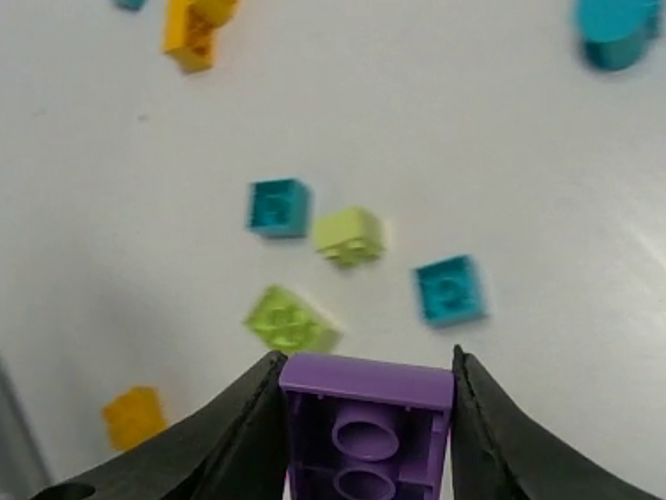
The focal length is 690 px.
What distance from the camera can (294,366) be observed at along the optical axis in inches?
5.16

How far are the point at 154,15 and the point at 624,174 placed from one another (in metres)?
0.390

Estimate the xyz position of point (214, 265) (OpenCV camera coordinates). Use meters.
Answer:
(-0.079, 0.011, 0.475)

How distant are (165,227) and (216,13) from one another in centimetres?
15.9

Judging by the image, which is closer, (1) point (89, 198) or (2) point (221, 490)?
(2) point (221, 490)

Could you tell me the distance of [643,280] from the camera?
338 mm

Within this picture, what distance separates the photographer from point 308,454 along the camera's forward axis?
13.9 cm

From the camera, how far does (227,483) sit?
8.7cm

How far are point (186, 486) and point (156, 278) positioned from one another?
0.433 metres

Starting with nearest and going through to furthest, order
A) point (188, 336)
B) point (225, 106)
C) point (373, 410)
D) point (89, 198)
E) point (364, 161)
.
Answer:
point (373, 410), point (364, 161), point (188, 336), point (225, 106), point (89, 198)

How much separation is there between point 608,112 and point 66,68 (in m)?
0.447

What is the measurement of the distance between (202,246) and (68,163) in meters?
0.164

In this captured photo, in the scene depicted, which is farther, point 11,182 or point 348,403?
point 11,182

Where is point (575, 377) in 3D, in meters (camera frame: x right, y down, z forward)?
(0.124, 0.065, 0.342)

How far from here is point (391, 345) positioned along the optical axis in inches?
15.63

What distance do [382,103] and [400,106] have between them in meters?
0.013

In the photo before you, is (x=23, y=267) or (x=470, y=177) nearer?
(x=470, y=177)

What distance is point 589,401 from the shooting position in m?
0.335

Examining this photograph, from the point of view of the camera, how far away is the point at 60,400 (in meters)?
0.513

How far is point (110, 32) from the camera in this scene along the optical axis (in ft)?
1.936

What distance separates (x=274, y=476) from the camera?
120 millimetres

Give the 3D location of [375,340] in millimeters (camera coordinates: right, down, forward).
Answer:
(25, 53, 403)

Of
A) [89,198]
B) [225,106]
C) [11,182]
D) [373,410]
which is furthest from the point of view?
[11,182]
